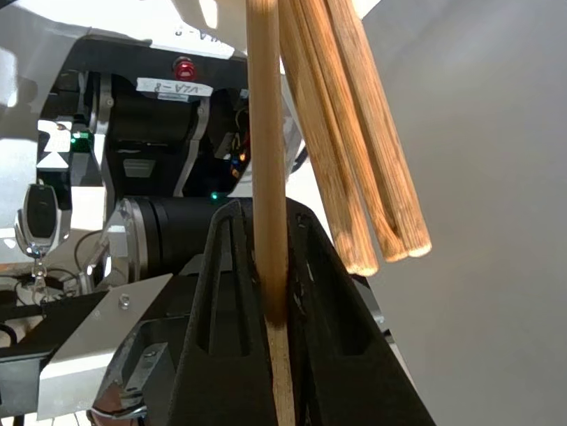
From this vantage point, how far off is the spot at <162, 302>, in centimeters? Leave out the unit.
Answer: 37.0
What's the depth to the spot at <158, 153>, in centimeters? Leave out the unit.
Answer: 69.3
The spot at <101, 23>: more than 20 cm from the lens or not? (Y/N)
Answer: Y
